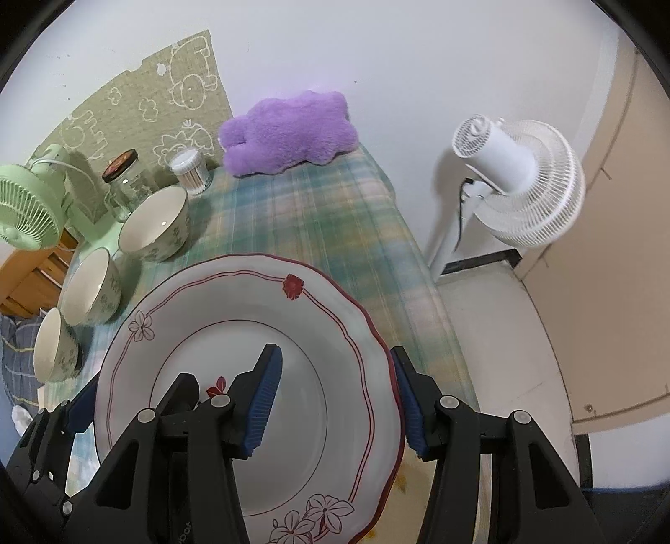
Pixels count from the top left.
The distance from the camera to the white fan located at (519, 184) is 359 millimetres.
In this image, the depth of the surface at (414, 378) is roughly 88 millimetres.
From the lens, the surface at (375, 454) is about 77 millimetres away.
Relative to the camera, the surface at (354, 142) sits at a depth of 380 millimetres.
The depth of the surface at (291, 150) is 362 millimetres.
